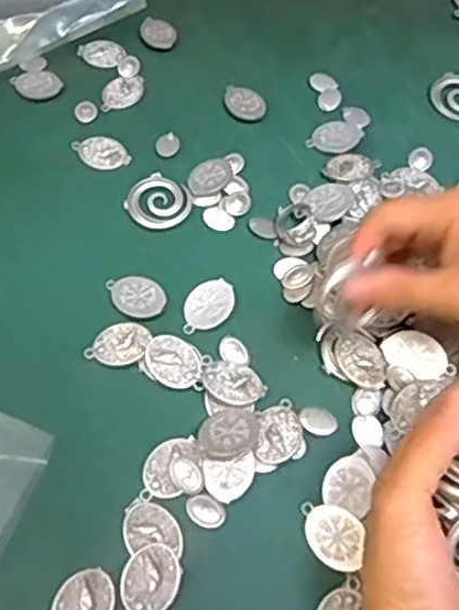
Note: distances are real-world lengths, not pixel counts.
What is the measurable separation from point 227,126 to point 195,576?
0.278m

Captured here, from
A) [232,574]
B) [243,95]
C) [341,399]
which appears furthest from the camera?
[243,95]

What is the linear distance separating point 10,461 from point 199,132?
242 mm

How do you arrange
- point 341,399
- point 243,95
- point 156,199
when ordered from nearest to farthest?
point 341,399 → point 156,199 → point 243,95

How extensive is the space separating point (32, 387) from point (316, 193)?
0.204 metres

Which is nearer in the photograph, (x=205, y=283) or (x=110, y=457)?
(x=110, y=457)

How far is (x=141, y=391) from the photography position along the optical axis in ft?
1.262

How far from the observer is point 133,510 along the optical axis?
0.358 m

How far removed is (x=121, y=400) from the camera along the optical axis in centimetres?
38.1

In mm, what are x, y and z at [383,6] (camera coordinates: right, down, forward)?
(119, -232, 551)

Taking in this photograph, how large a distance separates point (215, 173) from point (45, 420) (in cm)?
18.6

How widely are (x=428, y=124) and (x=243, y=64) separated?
135mm

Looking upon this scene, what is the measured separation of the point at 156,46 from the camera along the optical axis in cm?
50.7

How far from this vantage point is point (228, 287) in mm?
416

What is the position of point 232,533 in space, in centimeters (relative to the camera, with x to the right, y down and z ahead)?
(0.0, 10.8, 35.9)

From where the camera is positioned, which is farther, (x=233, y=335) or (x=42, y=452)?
(x=233, y=335)

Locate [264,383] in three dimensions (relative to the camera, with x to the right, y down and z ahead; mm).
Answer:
(18, 40, 396)

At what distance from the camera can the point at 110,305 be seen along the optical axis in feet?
1.335

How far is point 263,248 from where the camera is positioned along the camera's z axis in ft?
1.429

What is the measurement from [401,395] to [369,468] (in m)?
0.043

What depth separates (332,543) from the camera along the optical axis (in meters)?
0.359

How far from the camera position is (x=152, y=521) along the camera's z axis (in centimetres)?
35.6

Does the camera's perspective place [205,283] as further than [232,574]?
Yes
